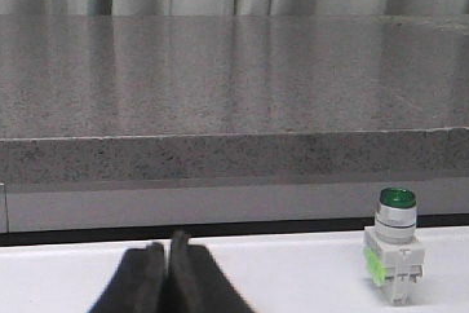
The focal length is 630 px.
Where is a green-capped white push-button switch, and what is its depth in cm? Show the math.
Position in the image: (394, 264)
Edges: (394, 188), (394, 304)
Apparent size = 304 - 188 = 116 px
Actual size ≈ 8.4 cm
Distance from the camera = focal length · actual size / apparent size = 630 · 8.4 / 116 = 45.6 cm
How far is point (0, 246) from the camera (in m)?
0.540
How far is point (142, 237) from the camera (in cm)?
55.6
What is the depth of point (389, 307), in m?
0.458
